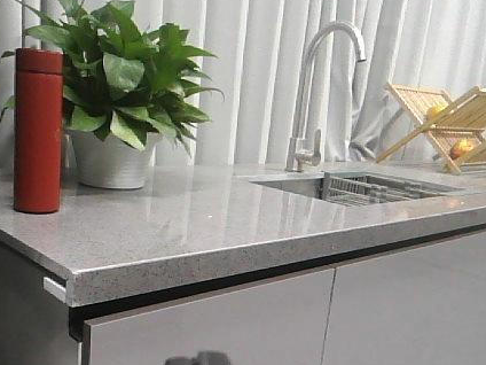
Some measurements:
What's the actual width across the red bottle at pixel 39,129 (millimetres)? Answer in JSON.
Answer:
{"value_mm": 64}
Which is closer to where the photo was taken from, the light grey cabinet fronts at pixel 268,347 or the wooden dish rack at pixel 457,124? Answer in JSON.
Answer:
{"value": "light grey cabinet fronts"}
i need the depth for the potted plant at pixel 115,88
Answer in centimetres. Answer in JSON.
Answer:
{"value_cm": 92.2}
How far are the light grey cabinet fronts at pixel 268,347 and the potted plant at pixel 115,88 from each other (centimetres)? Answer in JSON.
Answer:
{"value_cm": 48.3}
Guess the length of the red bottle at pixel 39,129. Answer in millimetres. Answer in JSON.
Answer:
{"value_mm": 229}
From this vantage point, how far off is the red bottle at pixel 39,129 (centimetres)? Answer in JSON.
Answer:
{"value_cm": 79.2}
